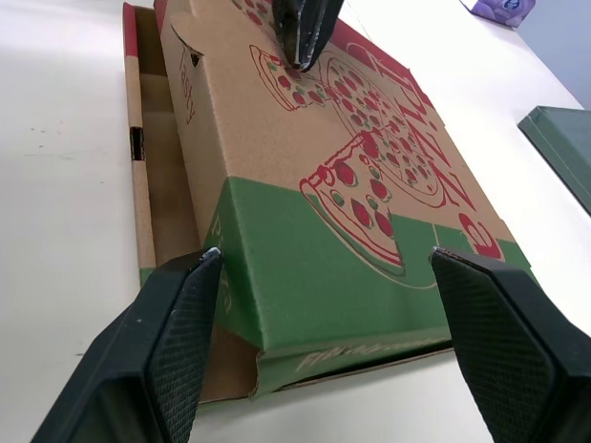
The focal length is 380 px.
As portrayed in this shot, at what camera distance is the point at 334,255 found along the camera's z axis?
0.115m

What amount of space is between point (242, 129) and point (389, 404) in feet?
0.460

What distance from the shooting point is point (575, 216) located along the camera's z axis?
396 mm

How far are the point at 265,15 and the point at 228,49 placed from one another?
0.189 feet

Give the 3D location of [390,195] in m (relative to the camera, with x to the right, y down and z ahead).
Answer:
(0.041, -0.011, 0.162)

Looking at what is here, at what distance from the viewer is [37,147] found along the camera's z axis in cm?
17.7

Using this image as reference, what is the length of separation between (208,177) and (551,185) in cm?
43.4

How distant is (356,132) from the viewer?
0.177m

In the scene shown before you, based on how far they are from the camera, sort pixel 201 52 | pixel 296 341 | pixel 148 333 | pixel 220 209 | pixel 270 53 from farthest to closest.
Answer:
pixel 270 53
pixel 201 52
pixel 220 209
pixel 296 341
pixel 148 333

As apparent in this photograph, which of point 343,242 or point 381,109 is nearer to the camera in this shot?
point 343,242

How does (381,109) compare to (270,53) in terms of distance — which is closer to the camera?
(270,53)

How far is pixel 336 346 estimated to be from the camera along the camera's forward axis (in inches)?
3.81

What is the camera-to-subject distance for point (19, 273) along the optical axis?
143 millimetres

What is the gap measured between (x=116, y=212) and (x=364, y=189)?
11.3cm

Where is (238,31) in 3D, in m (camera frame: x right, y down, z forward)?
(-0.024, -0.078, 0.154)

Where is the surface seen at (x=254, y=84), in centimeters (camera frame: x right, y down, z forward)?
(-1.5, -5.0, 13.7)

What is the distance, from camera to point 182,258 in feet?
0.298

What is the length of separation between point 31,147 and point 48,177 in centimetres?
1.9

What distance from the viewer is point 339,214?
0.130 m

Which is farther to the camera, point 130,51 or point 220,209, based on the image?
point 130,51

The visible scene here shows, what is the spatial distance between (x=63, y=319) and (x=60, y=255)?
0.091ft

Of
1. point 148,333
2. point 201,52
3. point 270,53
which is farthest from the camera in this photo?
point 270,53

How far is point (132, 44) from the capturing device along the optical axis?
0.638 ft
